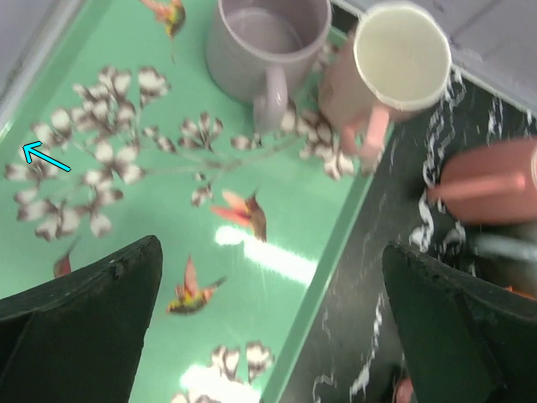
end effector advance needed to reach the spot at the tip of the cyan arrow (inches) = 6.1
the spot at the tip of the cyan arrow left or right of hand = left
